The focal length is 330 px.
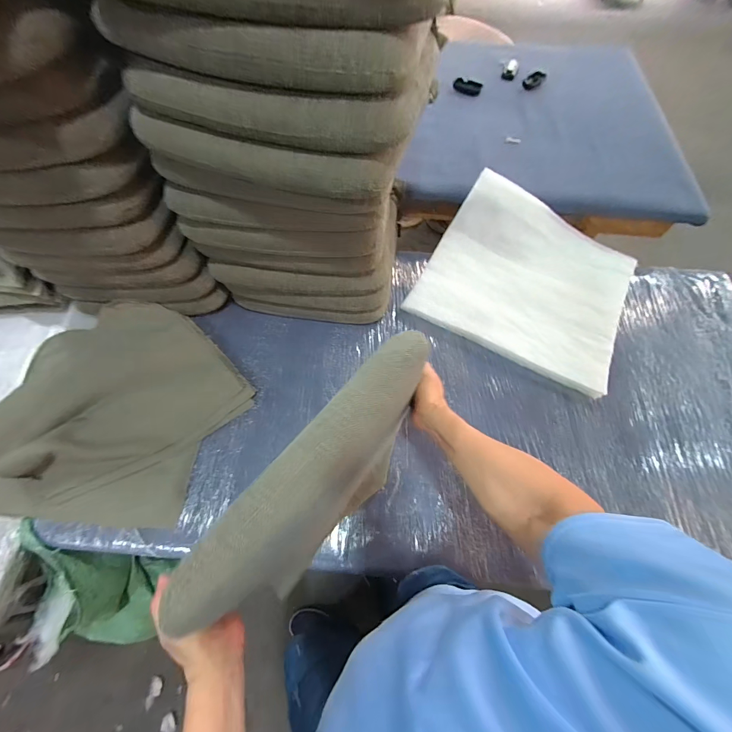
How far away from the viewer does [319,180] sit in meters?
0.51

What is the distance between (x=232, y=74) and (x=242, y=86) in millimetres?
23

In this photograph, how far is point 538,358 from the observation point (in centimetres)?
89.5

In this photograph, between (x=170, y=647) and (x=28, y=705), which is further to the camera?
(x=28, y=705)

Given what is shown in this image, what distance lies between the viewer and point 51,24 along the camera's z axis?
1.434 feet

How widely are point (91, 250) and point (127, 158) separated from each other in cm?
22.5

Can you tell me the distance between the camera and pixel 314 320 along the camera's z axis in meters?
0.96

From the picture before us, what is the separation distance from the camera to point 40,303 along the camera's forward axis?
93.1cm

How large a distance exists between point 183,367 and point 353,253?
1.618 ft

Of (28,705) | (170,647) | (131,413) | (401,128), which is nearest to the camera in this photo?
(170,647)

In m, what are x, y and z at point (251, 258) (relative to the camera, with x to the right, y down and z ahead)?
(-0.258, -0.241, 0.752)

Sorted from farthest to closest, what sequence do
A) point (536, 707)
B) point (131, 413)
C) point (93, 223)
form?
1. point (131, 413)
2. point (93, 223)
3. point (536, 707)

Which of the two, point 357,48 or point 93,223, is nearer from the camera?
point 357,48

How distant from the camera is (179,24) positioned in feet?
1.32

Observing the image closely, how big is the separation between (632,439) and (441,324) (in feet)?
1.77

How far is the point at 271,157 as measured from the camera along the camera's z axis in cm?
50.4

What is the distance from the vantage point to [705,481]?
2.484 ft

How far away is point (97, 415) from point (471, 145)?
1.38 m

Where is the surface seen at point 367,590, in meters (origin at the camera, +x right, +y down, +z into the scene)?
(0.005, 0.784, 1.166)

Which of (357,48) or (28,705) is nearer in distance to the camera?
(357,48)

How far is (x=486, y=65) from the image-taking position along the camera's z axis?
131.7 centimetres

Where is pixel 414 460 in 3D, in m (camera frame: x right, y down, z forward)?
(0.113, 0.220, 0.781)

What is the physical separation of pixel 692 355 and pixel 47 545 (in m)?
1.61
